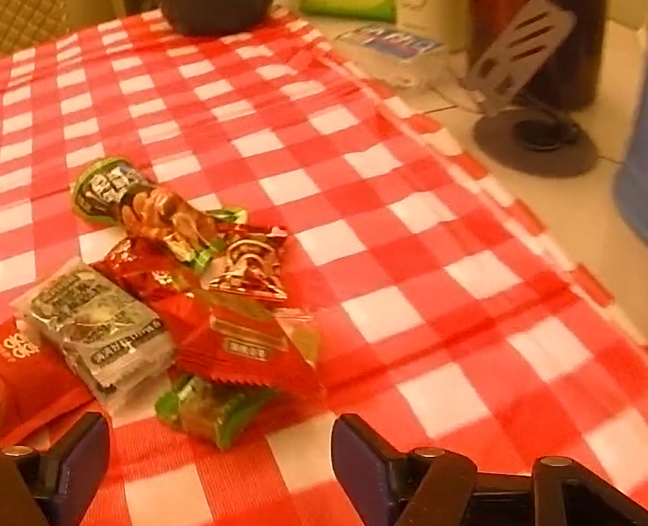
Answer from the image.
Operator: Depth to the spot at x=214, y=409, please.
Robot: 20.4 centimeters
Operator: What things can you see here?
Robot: A pile of wrapped snacks on a red and white checked tablecloth, with a slotted metal utensil, a clear plastic package and a few containers in the background, and black gripper fingers in front.
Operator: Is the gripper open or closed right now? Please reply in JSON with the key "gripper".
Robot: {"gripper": "open"}
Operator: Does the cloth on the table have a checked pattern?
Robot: Yes, it does.
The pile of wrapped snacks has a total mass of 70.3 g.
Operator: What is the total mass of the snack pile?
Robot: 70.3 g
